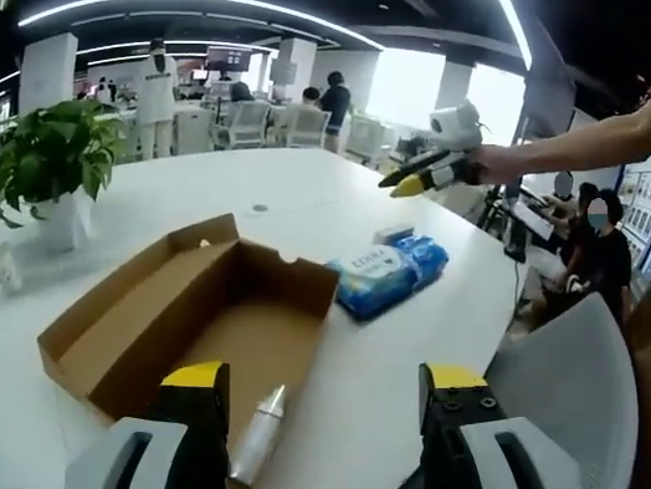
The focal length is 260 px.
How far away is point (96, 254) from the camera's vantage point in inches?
14.35

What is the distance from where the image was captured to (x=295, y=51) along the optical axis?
4.98 meters

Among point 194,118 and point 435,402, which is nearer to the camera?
point 435,402

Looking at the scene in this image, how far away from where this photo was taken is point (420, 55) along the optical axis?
13.712 feet

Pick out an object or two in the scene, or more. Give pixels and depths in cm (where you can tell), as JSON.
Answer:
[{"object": "open shoe box", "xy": [208, 306], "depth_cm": 31.1}, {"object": "wipes pack", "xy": [393, 266], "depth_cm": 41.0}, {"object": "white table", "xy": [281, 195], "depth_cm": 73.3}, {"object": "small silver bottle", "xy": [259, 434], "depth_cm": 19.3}, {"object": "potted plant", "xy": [57, 163]}]

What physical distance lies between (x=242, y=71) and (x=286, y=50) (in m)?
3.29

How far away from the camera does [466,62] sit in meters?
3.68

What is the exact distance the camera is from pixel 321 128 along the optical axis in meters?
3.09

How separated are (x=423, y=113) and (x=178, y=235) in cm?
535.2

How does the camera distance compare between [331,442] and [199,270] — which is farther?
[199,270]

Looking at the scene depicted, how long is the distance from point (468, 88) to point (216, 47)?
435.7 cm

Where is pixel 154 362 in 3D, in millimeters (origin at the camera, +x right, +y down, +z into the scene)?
(-178, 122, 212)

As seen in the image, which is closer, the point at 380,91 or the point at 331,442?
the point at 331,442

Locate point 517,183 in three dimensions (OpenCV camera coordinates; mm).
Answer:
(881, -287, 951)

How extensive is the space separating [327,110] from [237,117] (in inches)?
47.24

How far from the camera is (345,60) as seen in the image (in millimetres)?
5269

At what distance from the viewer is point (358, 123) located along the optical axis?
12.357ft

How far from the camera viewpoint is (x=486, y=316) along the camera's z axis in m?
0.45
